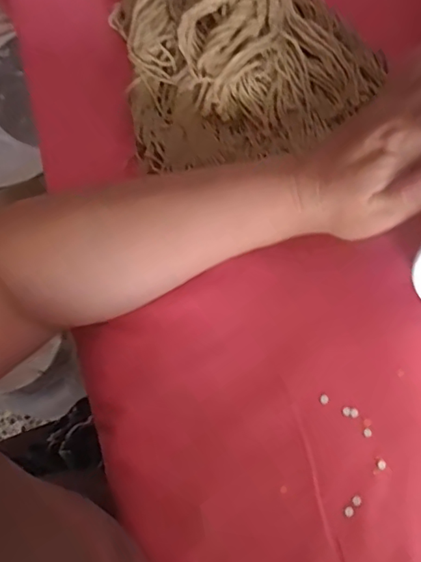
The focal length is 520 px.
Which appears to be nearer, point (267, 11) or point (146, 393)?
point (146, 393)

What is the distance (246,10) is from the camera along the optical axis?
381 mm

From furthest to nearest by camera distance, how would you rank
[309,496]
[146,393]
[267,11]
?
[267,11], [146,393], [309,496]

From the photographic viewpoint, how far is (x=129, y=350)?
342mm

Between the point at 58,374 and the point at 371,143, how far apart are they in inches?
20.79

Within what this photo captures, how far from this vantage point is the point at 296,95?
0.379 m

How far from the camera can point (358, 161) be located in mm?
290

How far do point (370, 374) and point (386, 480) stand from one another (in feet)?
0.222

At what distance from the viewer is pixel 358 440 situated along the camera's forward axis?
31.3 centimetres

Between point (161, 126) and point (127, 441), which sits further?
point (161, 126)

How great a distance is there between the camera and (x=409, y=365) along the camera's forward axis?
0.328m

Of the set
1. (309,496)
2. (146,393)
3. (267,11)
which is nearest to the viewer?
(309,496)

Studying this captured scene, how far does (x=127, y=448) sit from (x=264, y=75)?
0.269 meters

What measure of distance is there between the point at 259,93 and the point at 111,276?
167 mm

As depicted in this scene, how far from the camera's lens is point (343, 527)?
0.292m

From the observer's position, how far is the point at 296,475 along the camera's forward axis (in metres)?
0.308

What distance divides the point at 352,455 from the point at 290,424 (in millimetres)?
43

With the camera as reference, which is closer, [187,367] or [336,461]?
[336,461]

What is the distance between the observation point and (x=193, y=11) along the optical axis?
1.239ft

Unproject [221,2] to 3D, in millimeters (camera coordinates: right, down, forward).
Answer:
(10, -190, 380)

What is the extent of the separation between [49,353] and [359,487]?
0.466 m

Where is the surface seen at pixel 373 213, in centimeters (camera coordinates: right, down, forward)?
(9.3, -3.7, 29.0)

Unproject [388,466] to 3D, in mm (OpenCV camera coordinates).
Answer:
(112, 117, 306)
